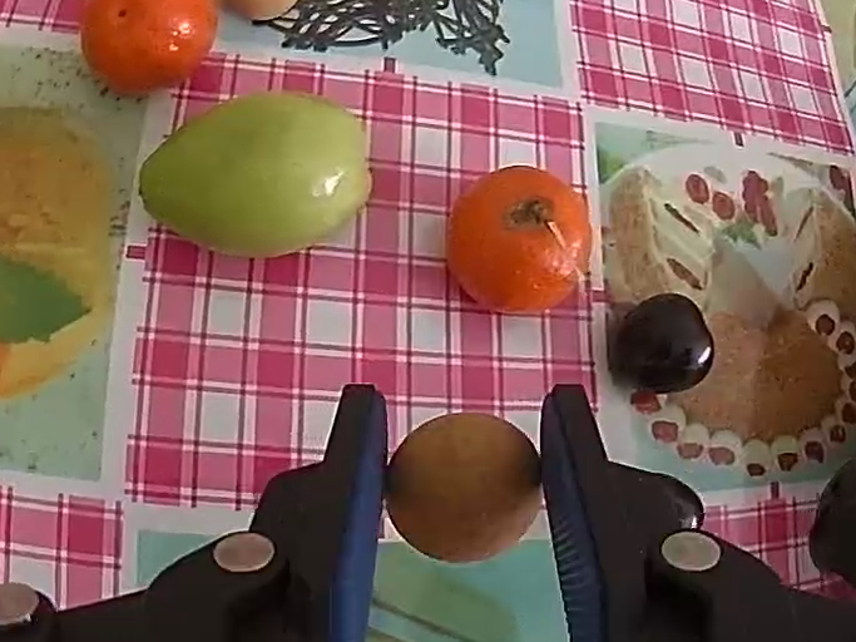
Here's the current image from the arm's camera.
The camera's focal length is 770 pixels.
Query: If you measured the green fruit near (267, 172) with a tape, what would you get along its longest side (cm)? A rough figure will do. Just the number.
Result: 5
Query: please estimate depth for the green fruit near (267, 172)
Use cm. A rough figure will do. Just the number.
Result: 17
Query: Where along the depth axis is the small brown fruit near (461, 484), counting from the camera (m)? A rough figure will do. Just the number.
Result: 0.12
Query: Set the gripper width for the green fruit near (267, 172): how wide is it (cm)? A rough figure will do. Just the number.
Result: 4
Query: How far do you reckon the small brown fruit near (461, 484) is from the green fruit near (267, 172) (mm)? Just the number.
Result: 84
